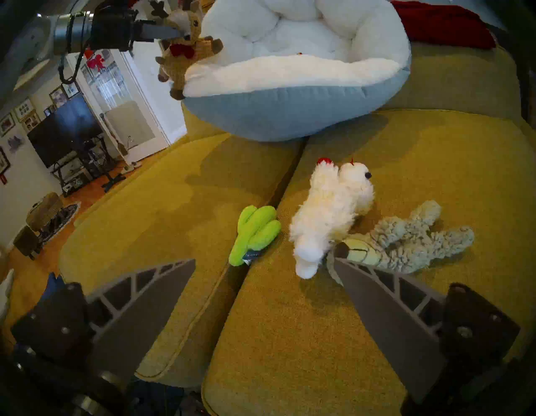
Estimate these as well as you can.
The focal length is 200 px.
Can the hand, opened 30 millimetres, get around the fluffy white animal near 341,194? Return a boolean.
false

